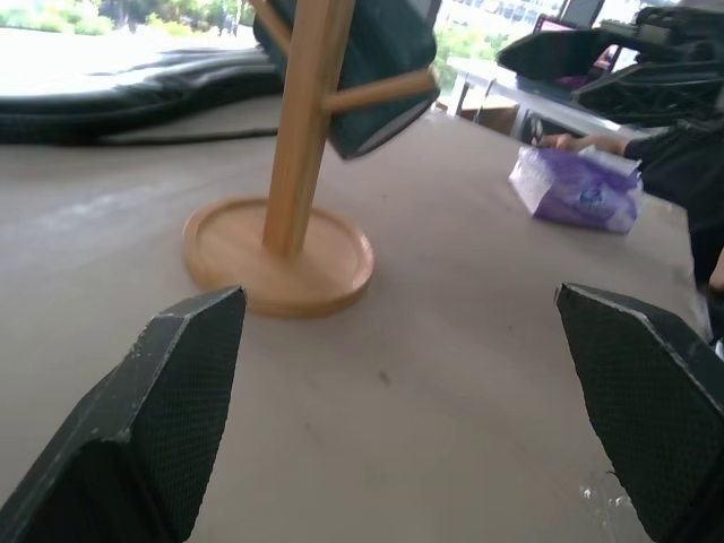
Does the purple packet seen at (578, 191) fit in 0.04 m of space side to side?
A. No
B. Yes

A. No

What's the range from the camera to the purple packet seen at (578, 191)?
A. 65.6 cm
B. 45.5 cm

B. 45.5 cm

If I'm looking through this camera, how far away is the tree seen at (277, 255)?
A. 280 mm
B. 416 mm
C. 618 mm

A. 280 mm

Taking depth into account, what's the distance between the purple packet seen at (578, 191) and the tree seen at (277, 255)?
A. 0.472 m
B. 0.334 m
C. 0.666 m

B. 0.334 m

